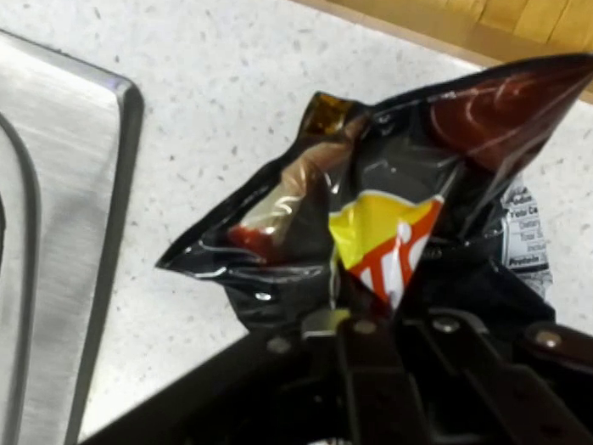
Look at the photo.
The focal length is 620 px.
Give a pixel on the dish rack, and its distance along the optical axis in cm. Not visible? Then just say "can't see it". can't see it
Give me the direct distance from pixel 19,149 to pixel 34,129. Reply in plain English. Looks like 1.4 cm.
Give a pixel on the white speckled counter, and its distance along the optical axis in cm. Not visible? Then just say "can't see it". 228,42, 21.1 cm
